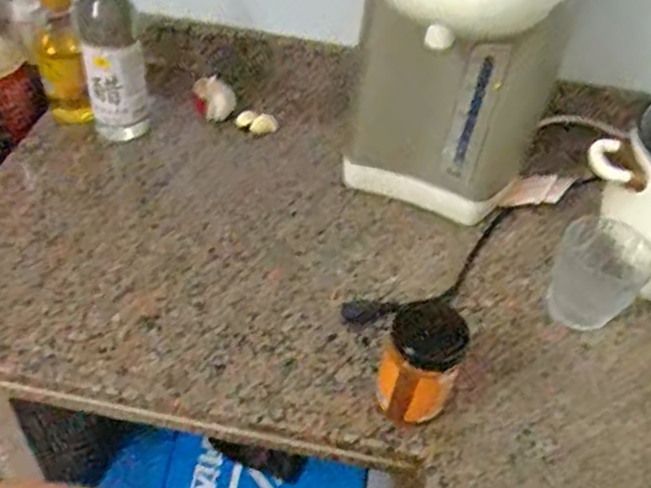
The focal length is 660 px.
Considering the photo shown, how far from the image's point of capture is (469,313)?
2.104 ft

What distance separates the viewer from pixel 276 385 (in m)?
0.57

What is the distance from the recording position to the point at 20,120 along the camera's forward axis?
0.82 meters

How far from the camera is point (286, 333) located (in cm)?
60.3

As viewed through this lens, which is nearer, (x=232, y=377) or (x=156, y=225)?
(x=232, y=377)

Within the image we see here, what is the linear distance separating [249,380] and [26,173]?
1.198ft

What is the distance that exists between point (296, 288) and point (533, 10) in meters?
0.32

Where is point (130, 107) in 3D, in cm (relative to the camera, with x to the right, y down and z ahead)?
(-22.1, -15.5, 74.2)

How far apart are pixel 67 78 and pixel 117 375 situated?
1.330 feet

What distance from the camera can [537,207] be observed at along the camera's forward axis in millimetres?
743

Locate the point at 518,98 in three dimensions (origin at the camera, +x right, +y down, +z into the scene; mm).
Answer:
(181, -136, 631)

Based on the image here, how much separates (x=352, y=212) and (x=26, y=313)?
350 mm

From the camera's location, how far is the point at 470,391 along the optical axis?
581 millimetres

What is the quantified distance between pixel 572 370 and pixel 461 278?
0.14 meters

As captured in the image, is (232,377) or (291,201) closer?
(232,377)

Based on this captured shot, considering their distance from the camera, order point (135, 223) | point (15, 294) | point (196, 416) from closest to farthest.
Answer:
point (196, 416) → point (15, 294) → point (135, 223)

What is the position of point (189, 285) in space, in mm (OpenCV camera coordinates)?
(-133, 41, 638)

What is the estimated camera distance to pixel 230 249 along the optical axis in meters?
0.67

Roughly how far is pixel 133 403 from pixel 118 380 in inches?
0.95

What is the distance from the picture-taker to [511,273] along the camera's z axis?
0.69m

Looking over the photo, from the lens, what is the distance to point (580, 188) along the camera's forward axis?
76.5cm

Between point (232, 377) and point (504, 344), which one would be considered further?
point (504, 344)

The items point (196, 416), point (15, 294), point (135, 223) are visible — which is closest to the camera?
point (196, 416)
